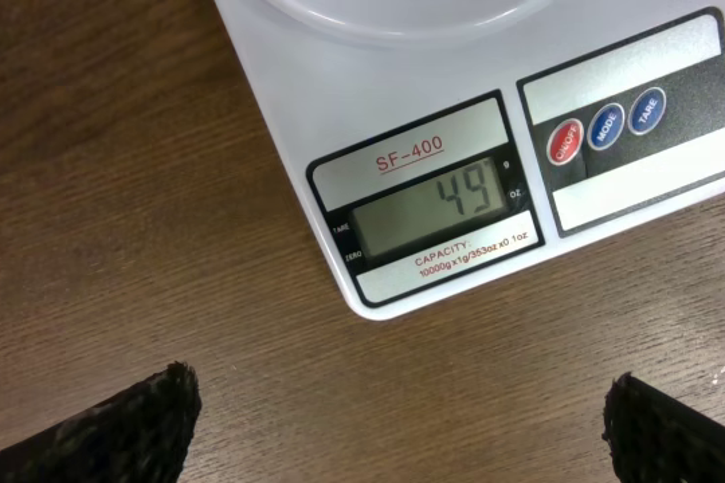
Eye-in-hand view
How far should the end effector advance along its axis to be level with the scale at (497, 128) in inches? Leave out the unit.
=> 3.0
Would lining up on the scale at (497, 128) mean heading right?
=> Yes.
Sideways distance, fingertips to the red button at (565, 138) in inches? Leave out the unit. Positive means right.
=> 2.1
